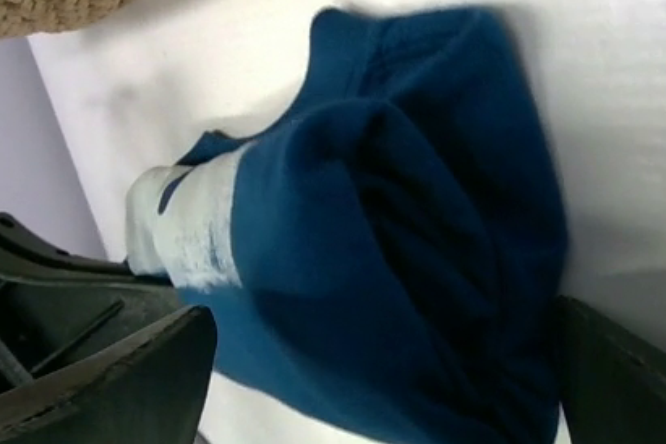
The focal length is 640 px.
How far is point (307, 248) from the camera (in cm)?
13.2
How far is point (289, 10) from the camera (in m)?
0.203
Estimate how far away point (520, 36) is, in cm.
13.4
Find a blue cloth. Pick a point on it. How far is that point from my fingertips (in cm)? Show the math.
Where the fingertips would meet: pixel (382, 317), depth ≈ 14.9 cm
Blue cloth: pixel (375, 263), depth ≈ 13.2 cm
Ahead = object depth - fingertip depth = 13.2 - 14.9 = -1.7 cm
Right of the fingertips ≈ -0.1 cm
Down from the fingertips ≈ -1.3 cm
Total distance = sqrt(ahead^2 + right^2 + down^2) = sqrt((-1.7)^2 + (-0.1)^2 + (-1.3)^2) = 2.1 cm
